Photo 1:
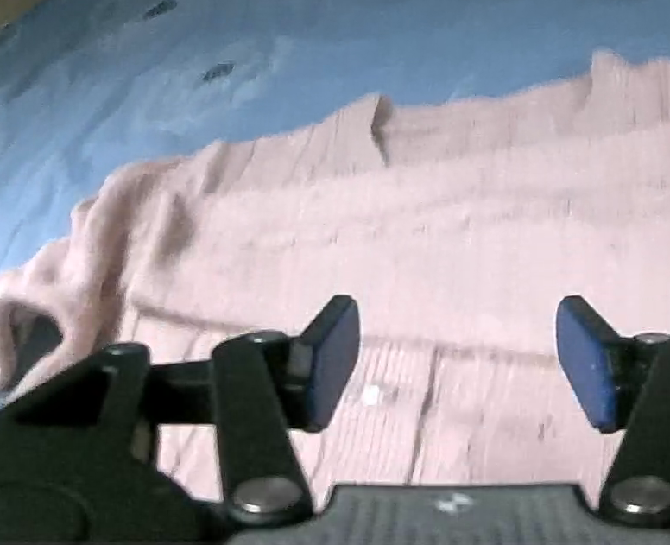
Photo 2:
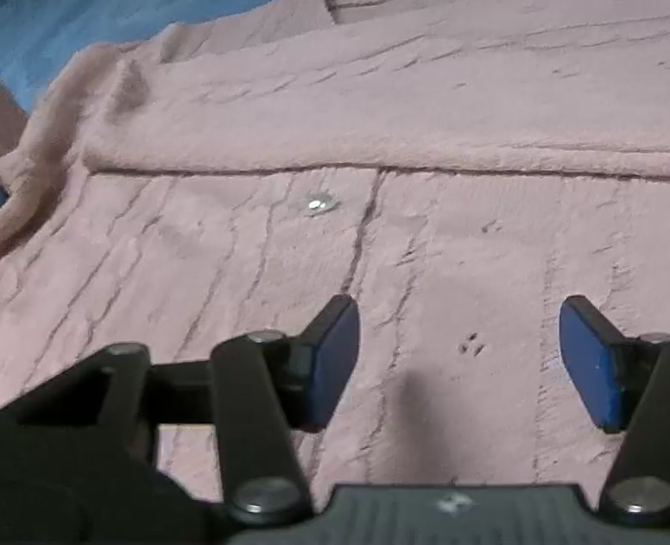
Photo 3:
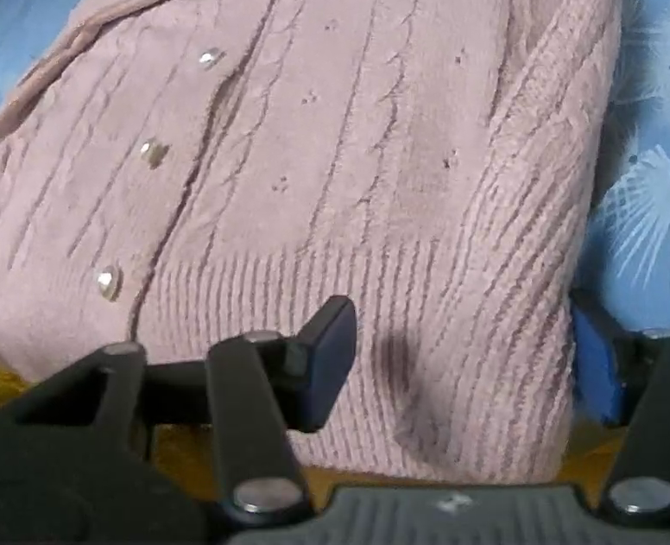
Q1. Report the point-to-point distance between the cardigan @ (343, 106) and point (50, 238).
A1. 166 millimetres

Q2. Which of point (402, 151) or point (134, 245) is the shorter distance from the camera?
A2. Point (402, 151)

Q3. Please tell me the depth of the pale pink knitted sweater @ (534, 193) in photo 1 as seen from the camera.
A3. 309 millimetres

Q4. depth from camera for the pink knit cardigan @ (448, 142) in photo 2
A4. 250 millimetres

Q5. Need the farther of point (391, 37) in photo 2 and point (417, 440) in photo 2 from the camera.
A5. Point (391, 37) in photo 2

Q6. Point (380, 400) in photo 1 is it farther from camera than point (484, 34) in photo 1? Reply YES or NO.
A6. NO

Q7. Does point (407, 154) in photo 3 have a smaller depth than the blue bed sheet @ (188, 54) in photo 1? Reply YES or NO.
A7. YES

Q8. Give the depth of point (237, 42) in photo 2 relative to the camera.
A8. 407 millimetres

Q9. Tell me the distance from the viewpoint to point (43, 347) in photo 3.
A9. 272 millimetres

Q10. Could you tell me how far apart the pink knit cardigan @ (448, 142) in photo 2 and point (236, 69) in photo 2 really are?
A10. 156 millimetres

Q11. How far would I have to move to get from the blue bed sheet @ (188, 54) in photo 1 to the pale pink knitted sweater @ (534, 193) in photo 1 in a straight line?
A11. 510 millimetres

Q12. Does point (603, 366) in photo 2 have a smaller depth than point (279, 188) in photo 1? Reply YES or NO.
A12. YES

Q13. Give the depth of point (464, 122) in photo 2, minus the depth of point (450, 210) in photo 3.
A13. 63 millimetres

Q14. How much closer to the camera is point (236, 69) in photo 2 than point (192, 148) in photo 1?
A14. 160 millimetres

